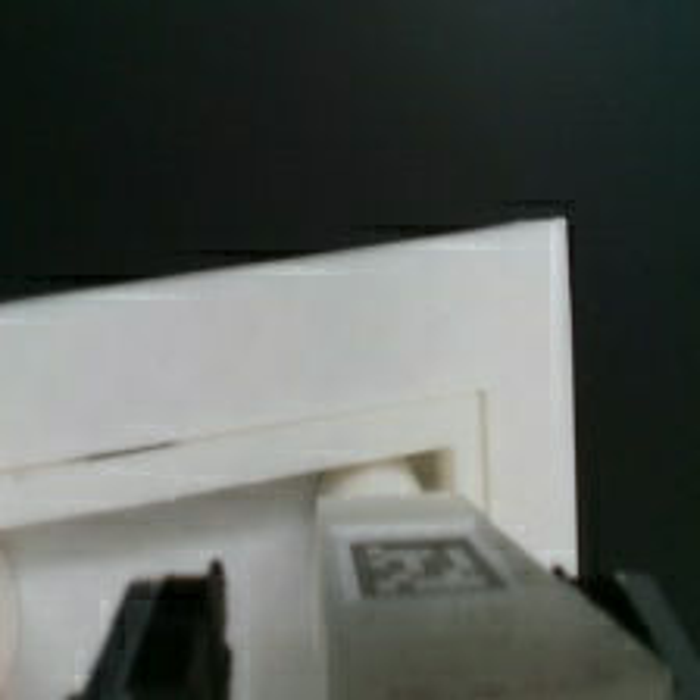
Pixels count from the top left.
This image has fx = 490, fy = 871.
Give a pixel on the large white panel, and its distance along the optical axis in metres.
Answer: (282,351), 0.110 metres
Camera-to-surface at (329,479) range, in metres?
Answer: The depth is 0.132 metres.
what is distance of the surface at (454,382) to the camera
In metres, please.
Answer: The camera is 0.112 metres from the surface at (454,382).
